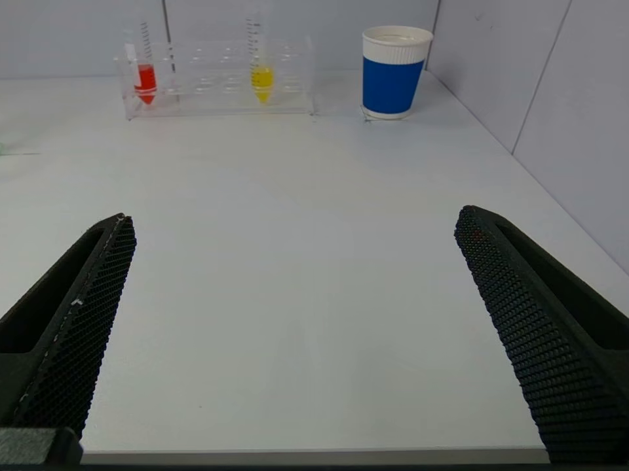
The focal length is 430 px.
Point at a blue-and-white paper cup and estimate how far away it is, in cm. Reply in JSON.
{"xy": [394, 43], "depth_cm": 44.5}
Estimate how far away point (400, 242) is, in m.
0.331
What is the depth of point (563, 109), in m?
0.358
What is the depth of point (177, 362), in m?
0.248
